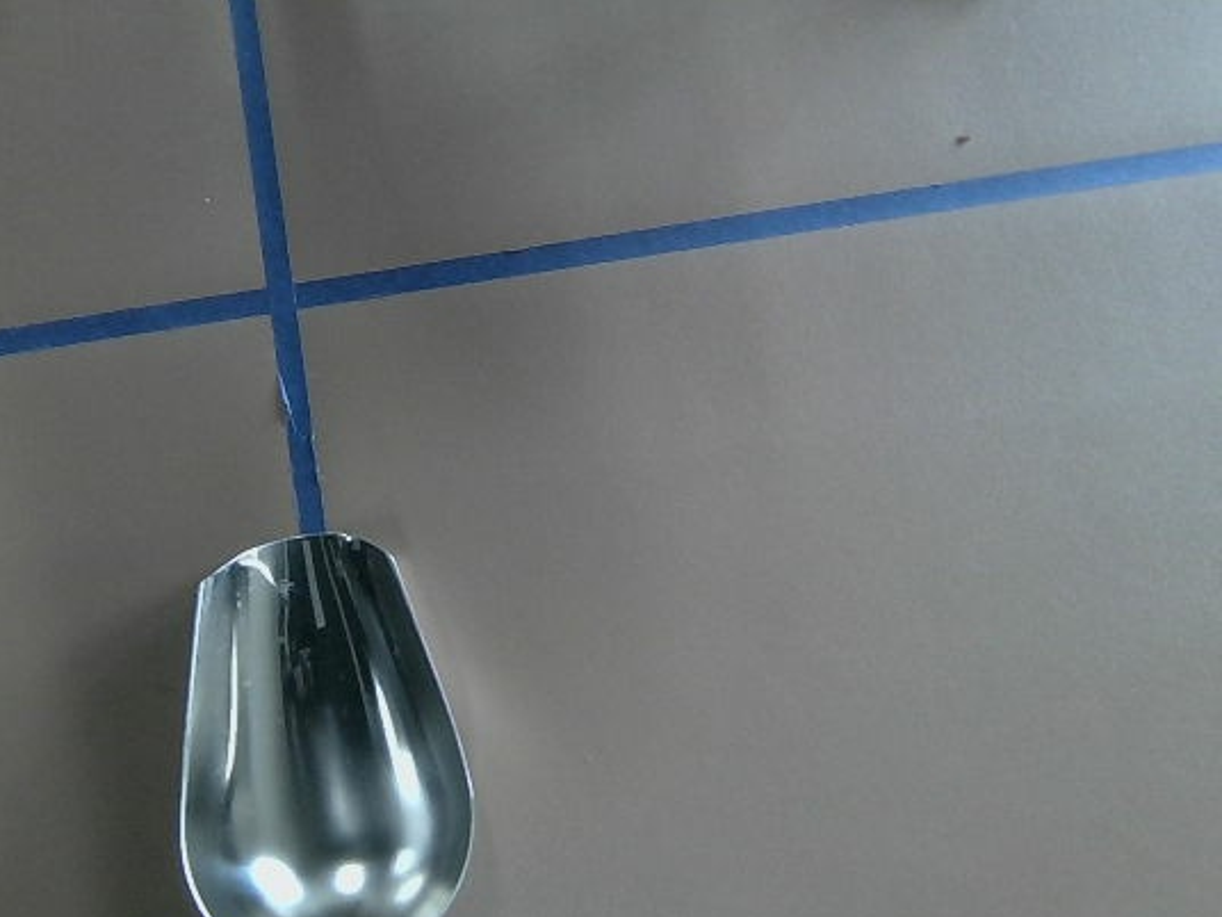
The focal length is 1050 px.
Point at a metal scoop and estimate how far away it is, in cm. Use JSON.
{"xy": [327, 788], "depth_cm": 35.9}
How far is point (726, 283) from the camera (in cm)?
39.0
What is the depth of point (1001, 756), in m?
0.380
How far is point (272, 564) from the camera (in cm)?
37.8
